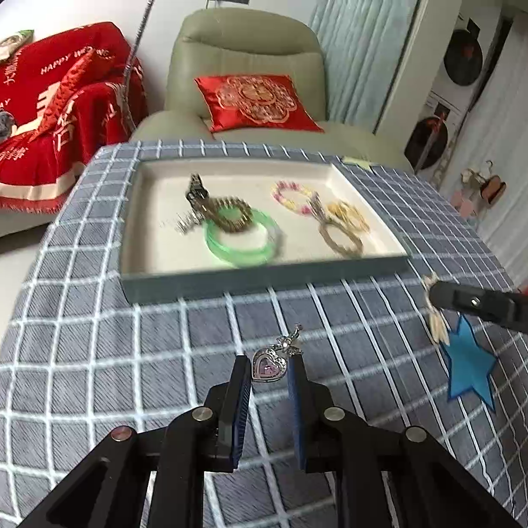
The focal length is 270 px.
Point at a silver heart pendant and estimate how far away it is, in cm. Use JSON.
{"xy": [267, 364], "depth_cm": 13.3}
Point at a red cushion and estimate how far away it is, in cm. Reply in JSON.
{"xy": [239, 101], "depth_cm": 76.7}
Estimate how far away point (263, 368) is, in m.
0.132
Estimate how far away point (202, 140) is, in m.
0.430
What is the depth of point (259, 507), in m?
0.129
